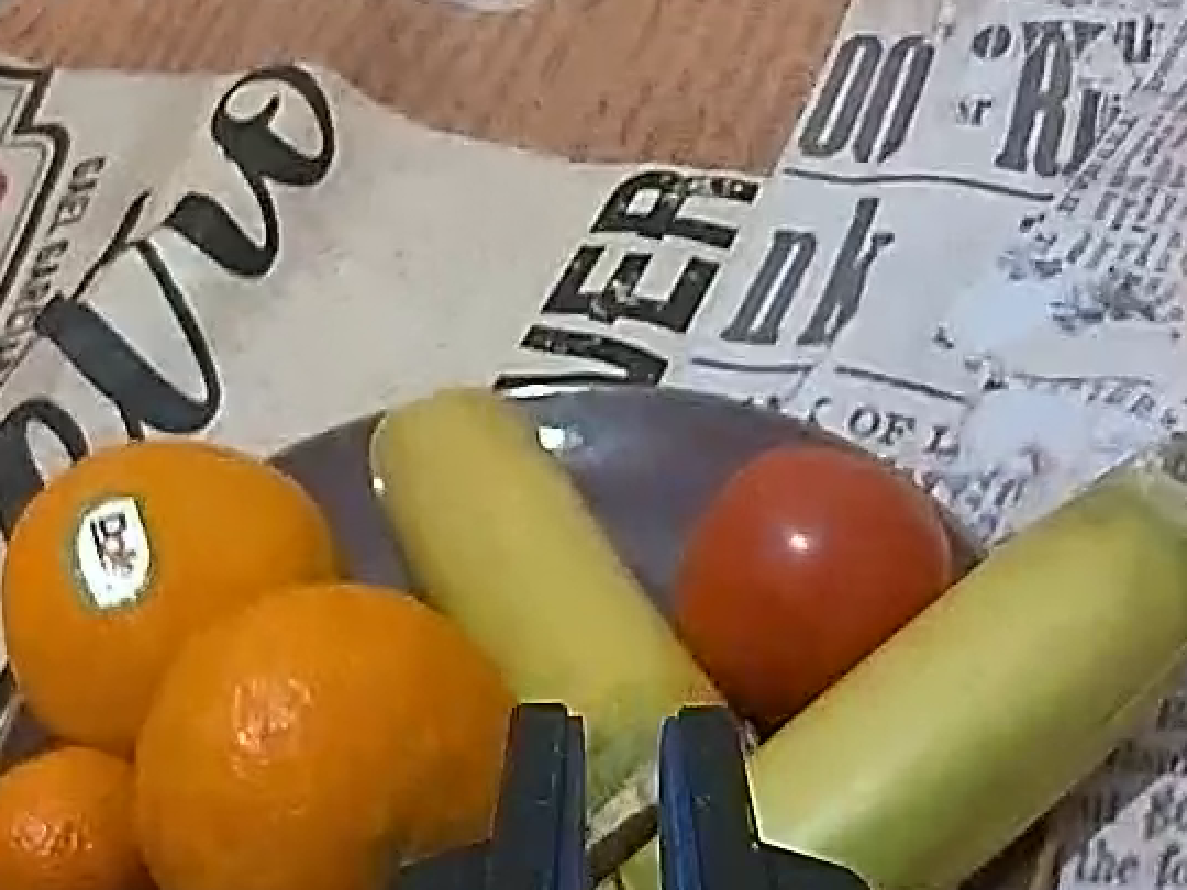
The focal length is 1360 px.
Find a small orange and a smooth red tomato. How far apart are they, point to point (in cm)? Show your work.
Small orange: at (146, 539), depth ≈ 21.9 cm
Smooth red tomato: at (816, 548), depth ≈ 21.8 cm
Offset in the image plane ≈ 11.1 cm
Depth offset = 21.9 − 21.8 = 0.1 cm
Straight-line distance = √(offset in the image plane² + depth offset²) = √(11.1² + 0.1²) = 11.1 cm
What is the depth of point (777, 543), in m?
0.22
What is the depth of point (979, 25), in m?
0.39
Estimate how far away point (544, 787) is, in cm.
10.8
